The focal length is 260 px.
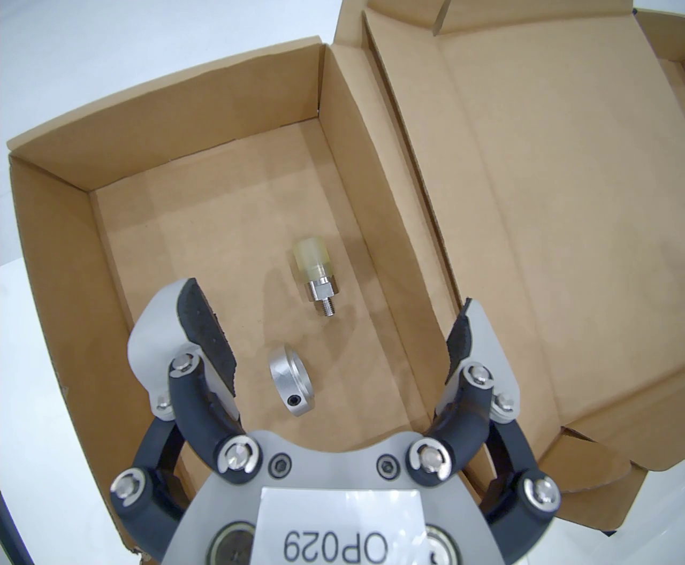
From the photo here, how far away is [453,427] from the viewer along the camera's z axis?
0.066 meters

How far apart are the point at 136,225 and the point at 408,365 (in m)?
0.248

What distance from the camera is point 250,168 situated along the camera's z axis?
208 mm

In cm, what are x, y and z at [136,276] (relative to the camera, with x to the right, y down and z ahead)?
(-15.6, -0.9, 19.6)

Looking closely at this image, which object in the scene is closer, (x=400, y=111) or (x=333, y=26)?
(x=400, y=111)

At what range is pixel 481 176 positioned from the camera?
169 mm

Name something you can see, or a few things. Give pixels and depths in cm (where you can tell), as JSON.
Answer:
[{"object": "silver collar ring", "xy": [292, 380]}, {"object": "pale cap", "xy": [315, 272], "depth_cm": 18.9}]

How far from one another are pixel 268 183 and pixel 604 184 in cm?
25.7

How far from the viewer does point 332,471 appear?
0.057m

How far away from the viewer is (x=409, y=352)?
20.3 centimetres

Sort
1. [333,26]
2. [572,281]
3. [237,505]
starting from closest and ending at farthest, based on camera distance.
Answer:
[237,505] < [572,281] < [333,26]

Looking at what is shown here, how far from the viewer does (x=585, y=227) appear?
0.568 ft

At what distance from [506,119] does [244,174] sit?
0.660ft

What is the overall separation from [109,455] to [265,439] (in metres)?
0.159

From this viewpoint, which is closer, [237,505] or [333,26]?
[237,505]

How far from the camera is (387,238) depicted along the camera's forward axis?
0.173m

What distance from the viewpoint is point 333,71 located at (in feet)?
0.521

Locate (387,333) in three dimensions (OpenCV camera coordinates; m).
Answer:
(0.044, 0.038, 0.211)
